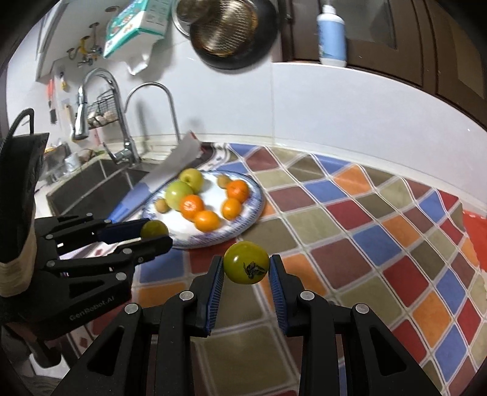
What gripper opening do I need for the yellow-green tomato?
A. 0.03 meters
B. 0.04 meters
A
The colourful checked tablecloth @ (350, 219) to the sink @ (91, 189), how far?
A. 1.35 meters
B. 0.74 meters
B
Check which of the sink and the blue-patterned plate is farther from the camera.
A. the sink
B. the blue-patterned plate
A
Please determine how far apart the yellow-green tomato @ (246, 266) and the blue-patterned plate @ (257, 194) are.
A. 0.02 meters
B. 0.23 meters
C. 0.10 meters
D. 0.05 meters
B
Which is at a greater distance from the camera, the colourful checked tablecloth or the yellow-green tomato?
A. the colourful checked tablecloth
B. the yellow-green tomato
A
